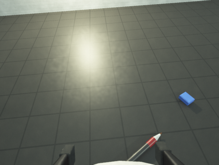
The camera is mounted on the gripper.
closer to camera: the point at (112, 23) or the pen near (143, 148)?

the pen near (143, 148)

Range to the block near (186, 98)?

11.0 inches

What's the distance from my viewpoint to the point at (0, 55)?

16.3 inches

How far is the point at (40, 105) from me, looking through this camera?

11.6 inches

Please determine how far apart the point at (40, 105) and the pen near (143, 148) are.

8.6 inches

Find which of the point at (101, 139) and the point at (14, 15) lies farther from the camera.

the point at (14, 15)

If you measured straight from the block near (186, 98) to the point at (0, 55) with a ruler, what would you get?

19.8 inches

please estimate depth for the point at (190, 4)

23.8 inches

